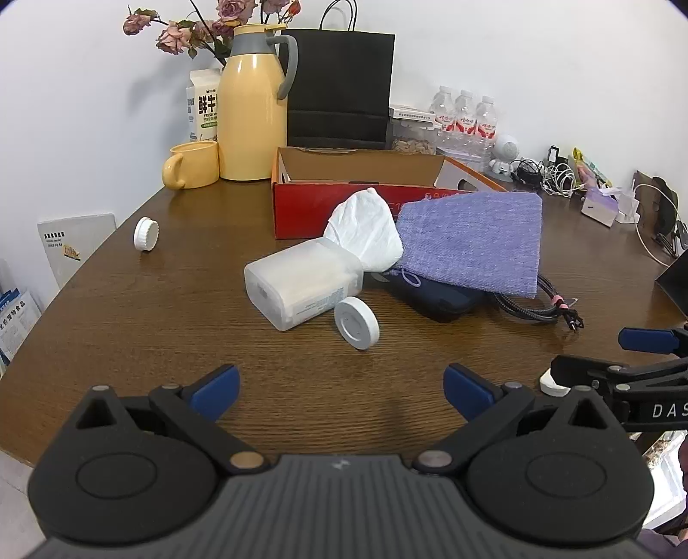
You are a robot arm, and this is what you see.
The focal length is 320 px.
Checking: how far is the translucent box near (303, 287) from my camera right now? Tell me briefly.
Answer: 10 inches.
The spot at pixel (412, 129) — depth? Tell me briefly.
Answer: About 26 inches.
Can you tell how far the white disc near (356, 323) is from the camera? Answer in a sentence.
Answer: The depth is 9 inches.
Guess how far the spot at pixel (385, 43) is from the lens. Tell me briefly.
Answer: Depth: 22 inches.
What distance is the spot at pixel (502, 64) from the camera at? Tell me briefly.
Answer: Close to 26 inches.
